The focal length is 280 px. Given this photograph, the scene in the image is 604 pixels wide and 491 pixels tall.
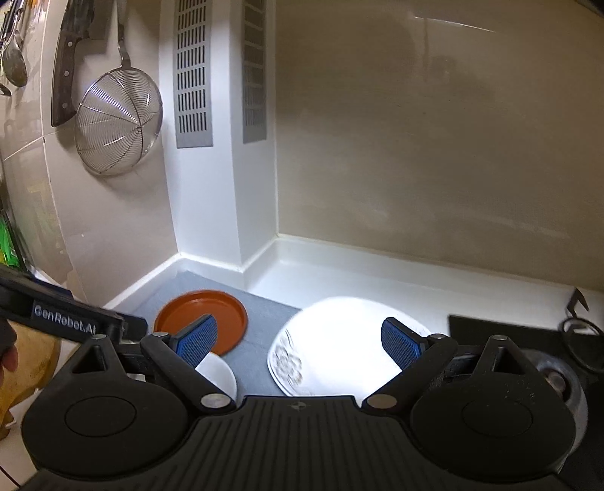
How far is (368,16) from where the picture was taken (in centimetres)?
34.2

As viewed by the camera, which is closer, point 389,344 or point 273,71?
point 389,344

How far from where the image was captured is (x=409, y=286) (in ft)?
1.690

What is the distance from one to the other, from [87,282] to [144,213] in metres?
0.152

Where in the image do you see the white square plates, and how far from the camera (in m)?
(340, 340), 0.386 m

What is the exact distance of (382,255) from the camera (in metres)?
0.522

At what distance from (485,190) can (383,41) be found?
1.009 ft

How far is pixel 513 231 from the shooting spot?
0.411 m

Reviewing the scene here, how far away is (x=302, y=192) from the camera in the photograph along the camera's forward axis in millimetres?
537

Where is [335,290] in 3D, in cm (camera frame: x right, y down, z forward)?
(6.8, 7.0, 51.4)

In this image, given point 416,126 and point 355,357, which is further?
point 416,126

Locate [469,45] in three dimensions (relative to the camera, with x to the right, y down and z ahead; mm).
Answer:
(280, -339, 304)

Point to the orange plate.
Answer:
[200, 312]

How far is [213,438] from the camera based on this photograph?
0.044 m

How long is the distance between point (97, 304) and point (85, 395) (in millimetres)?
405

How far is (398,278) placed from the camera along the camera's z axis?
20.56 inches

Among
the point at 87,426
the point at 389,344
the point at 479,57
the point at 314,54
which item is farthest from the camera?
the point at 314,54

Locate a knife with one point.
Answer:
[70, 57]

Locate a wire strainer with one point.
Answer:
[117,121]

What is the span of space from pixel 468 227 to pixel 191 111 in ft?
1.669

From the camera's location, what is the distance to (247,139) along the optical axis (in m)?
0.425
